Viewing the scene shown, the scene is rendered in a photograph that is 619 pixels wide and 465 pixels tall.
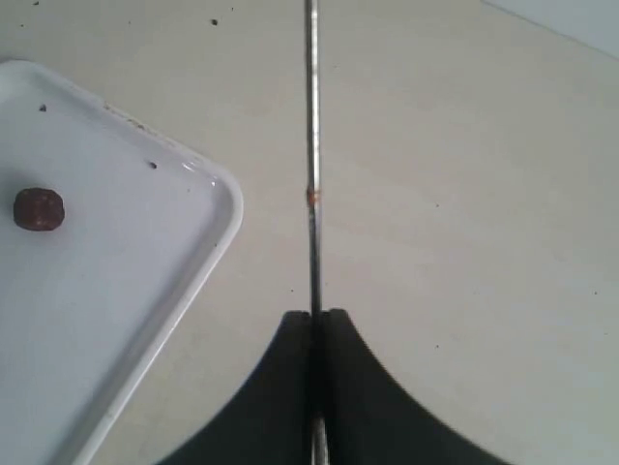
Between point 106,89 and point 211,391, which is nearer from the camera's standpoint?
point 211,391

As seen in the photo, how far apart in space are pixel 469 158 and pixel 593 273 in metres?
0.100

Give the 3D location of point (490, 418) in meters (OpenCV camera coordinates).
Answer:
(0.099, 0.111, 0.262)

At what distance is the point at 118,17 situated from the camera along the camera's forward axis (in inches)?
13.01

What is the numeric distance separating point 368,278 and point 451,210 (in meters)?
0.069

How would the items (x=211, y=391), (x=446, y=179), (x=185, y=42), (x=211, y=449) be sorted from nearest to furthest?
(x=211, y=449) < (x=211, y=391) < (x=446, y=179) < (x=185, y=42)

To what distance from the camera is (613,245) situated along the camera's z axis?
11.62 inches

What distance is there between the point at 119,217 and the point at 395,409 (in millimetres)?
247

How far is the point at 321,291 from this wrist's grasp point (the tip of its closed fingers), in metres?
0.159

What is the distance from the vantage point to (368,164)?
305mm

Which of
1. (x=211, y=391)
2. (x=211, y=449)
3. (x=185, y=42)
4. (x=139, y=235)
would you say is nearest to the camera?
(x=211, y=449)

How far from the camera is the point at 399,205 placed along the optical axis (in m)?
0.297

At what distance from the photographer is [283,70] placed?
32.4cm

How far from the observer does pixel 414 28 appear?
1.113 feet

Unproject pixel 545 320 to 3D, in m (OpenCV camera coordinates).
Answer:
(0.138, 0.062, 0.279)

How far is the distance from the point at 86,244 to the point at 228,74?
0.141 meters

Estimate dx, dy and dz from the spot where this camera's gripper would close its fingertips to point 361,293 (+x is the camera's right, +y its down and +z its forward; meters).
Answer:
(0.030, 0.013, 0.159)

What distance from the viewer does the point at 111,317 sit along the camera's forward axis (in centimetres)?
26.8

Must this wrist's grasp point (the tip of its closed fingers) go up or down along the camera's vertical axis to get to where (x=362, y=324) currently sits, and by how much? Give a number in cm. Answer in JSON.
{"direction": "down", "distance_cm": 3.0}

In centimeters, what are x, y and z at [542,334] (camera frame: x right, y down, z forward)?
(13.5, 6.9, 27.7)

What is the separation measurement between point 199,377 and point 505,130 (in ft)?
0.802

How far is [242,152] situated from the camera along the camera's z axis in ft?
0.997

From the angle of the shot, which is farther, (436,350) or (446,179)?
(446,179)

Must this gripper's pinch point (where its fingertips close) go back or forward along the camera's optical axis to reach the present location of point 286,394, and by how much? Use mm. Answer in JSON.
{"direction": "back", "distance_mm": 40}

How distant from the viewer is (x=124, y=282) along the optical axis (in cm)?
27.4

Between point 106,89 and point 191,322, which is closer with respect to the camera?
point 191,322

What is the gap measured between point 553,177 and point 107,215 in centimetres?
27.8
